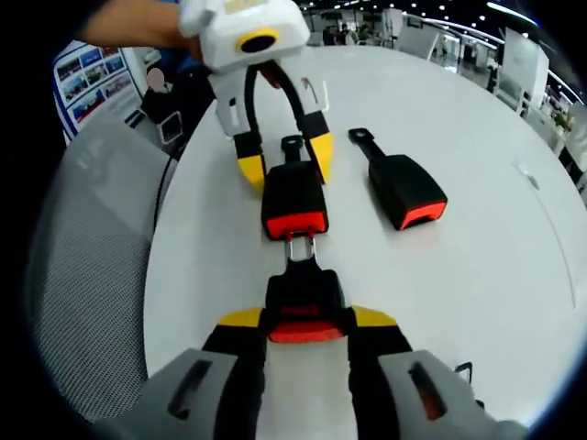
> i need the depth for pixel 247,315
Relative to the camera, pixel 247,315 sits at a depth of 9.4 cm.
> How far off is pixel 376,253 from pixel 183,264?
Going straight from pixel 183,264 to pixel 376,253 covers 17.9 cm.
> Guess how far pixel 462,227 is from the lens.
The camera sees pixel 462,227 at a depth of 13.9 cm.
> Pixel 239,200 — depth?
The distance from the camera to pixel 239,200 is 19.8 cm.
